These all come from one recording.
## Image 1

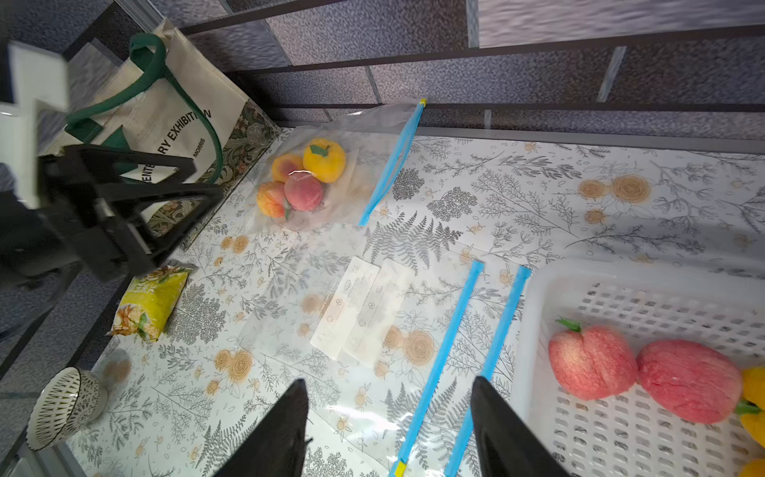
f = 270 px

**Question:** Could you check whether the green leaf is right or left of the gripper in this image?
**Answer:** right

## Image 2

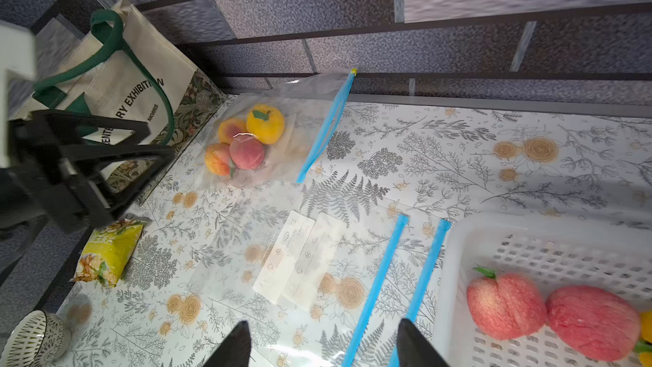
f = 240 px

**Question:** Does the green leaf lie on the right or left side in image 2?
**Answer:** right

